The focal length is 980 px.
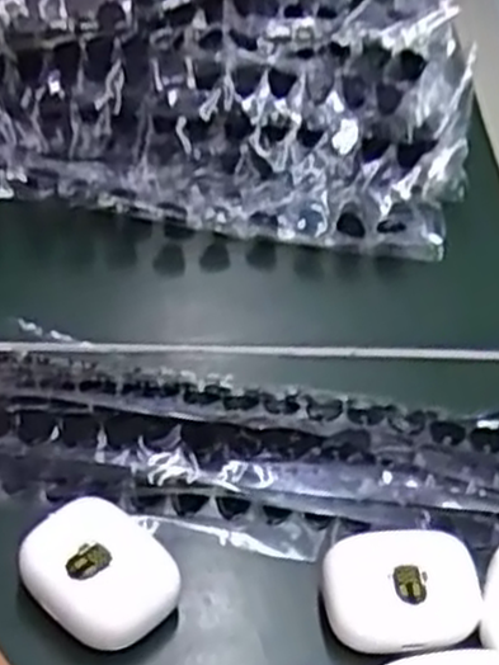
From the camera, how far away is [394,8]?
23.16 inches

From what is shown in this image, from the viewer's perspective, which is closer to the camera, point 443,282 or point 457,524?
point 457,524

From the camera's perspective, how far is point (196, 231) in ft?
1.714

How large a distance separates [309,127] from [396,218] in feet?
0.225

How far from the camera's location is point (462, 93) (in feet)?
1.828

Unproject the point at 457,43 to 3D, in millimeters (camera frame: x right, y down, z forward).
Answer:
(116, -158, 573)

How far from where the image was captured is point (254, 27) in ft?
1.866

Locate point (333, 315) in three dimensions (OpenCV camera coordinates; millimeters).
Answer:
(44, -8, 516)

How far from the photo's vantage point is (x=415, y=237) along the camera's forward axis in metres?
0.528

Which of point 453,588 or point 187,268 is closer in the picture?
point 453,588

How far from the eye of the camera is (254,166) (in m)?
0.555

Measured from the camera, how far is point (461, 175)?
1.843 feet

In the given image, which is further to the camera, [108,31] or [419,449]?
[108,31]

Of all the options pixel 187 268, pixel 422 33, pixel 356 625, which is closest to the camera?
pixel 356 625

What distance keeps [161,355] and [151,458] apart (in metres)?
0.075

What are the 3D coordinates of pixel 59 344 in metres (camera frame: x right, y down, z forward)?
(-0.088, 0.006, 0.458)

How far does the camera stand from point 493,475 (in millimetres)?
397

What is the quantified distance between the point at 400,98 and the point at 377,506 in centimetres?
25.9

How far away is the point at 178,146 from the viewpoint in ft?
1.834

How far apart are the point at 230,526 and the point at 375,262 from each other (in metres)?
0.185

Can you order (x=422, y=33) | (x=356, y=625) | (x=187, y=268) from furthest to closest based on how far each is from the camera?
(x=422, y=33) → (x=187, y=268) → (x=356, y=625)

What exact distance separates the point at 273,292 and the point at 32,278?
0.128 meters

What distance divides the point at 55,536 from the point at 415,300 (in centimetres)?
23.9
